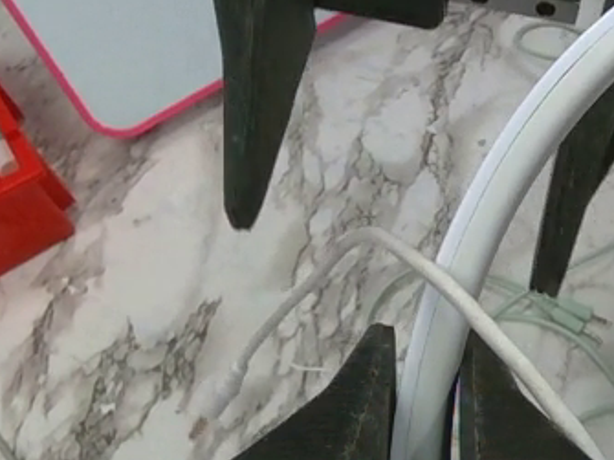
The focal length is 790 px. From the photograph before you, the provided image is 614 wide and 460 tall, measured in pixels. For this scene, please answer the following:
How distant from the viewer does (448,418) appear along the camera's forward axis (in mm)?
115

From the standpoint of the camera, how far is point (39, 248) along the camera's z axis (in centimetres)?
56.3

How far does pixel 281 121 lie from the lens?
21.9cm

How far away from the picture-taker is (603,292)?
0.487m

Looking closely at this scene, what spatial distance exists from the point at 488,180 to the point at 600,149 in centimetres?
7.3

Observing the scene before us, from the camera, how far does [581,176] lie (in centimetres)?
17.7

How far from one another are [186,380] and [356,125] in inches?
8.34

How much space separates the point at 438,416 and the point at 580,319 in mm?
396

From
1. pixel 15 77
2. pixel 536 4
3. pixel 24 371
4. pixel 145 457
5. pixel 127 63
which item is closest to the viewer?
pixel 536 4

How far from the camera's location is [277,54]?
207 millimetres

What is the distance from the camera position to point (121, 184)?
58.6 cm

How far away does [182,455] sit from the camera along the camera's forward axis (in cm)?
48.5

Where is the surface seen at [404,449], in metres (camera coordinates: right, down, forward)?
(0.014, 0.032, 0.113)

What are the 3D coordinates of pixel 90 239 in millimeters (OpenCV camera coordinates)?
(-140, 7, 568)

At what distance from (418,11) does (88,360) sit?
1.200 feet

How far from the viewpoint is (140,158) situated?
0.594 meters

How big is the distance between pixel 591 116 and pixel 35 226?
0.440m

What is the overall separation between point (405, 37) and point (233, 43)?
441 millimetres

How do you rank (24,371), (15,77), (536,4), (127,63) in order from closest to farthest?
(536,4) → (24,371) → (127,63) → (15,77)

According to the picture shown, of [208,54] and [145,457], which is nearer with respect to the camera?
[145,457]

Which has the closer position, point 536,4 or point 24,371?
point 536,4

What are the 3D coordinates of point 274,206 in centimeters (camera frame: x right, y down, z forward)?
(-2.0, -1.6, 55.8)

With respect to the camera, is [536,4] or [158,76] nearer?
[536,4]
